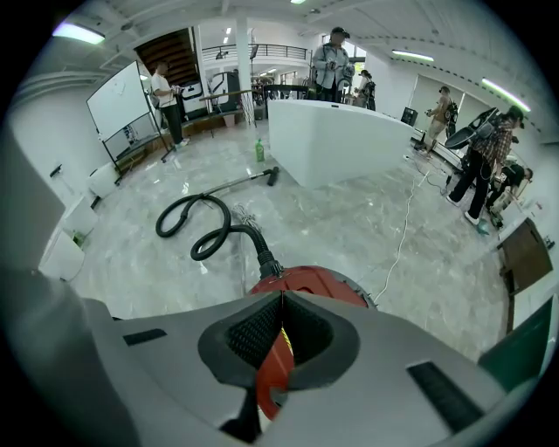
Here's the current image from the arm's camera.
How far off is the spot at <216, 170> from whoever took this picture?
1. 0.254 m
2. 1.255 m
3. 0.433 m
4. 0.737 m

2

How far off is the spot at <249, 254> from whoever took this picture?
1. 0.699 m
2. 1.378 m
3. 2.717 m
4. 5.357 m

1

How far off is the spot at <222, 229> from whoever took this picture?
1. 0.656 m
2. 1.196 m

1

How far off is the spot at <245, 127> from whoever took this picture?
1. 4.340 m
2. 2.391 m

2

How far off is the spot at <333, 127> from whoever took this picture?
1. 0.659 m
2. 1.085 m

1

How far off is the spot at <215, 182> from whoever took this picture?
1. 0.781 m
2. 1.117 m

2

